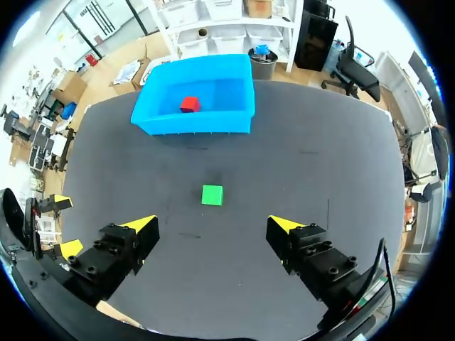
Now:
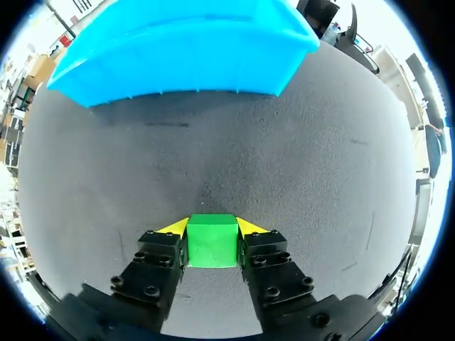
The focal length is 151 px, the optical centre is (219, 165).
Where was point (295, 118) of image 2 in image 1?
[258, 143]
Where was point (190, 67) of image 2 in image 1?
[206, 123]
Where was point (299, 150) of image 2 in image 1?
[259, 159]
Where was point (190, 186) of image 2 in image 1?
[206, 175]
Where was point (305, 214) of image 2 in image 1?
[263, 191]
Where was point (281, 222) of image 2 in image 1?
[249, 193]
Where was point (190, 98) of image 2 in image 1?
[207, 135]
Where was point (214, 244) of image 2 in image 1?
[214, 195]
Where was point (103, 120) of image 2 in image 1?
[161, 143]
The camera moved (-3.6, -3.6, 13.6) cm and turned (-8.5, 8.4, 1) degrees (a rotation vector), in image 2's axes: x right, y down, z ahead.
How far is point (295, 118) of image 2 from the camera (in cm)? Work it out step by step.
Same point in image 1: (258, 143)
Lens distortion: too large to triangulate
Depth ≈ 11.5 cm
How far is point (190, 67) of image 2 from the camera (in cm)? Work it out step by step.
Same point in image 1: (206, 123)
Lens distortion: too large to triangulate
Depth ≈ 8.8 cm
